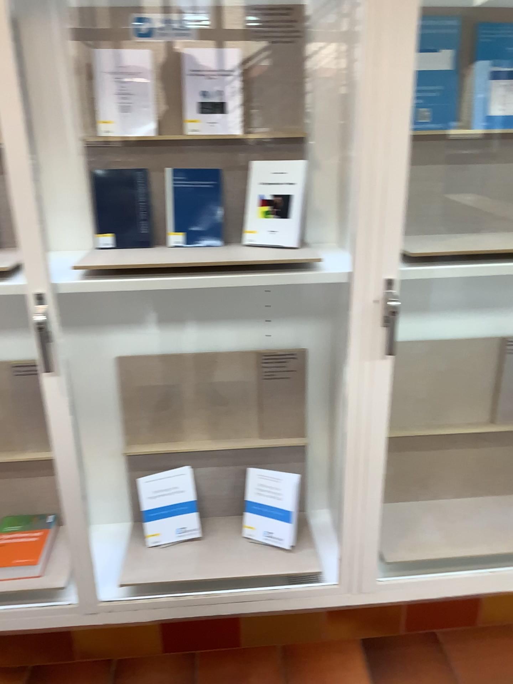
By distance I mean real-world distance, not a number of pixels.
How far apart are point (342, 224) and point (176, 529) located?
1138 millimetres

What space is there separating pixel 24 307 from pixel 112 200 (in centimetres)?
37

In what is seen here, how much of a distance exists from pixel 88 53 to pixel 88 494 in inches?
52.7

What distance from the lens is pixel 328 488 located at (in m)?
1.71

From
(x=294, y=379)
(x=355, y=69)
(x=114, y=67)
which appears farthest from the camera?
(x=294, y=379)

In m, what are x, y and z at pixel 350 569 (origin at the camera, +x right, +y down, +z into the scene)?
(0.28, 0.69, 1.67)

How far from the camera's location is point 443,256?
1.55 m

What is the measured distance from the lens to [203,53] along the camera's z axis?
4.87ft

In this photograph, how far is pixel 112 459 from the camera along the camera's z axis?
6.26 feet

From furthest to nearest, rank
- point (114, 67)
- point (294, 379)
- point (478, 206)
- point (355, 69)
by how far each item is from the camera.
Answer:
point (294, 379) > point (478, 206) > point (114, 67) > point (355, 69)

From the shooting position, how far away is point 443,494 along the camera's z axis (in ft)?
6.62

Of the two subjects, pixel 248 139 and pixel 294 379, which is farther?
pixel 294 379

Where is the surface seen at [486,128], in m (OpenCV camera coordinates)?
(0.65, -0.58, 1.60)

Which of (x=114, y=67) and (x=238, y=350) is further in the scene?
(x=238, y=350)

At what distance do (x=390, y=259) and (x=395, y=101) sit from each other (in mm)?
396

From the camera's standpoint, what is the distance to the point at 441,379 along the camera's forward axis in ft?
6.26

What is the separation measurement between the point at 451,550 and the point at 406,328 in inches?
28.4

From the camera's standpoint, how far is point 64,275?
1.40m

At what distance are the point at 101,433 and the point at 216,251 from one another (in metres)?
0.80

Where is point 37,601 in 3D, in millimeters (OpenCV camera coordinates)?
(-651, 796, 1694)

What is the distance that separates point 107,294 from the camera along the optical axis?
1.68m

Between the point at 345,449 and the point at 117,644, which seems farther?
the point at 117,644

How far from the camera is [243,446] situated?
6.22 ft
